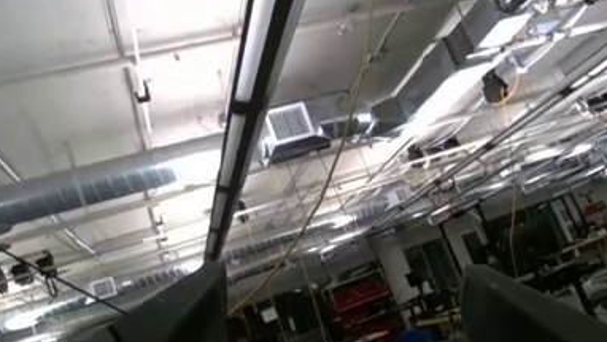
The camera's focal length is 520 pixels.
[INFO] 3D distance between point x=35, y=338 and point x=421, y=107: 13.5 feet
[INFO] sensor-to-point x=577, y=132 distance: 18.5 feet
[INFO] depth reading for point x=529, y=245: 16.5 feet
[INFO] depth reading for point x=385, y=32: 12.0 feet
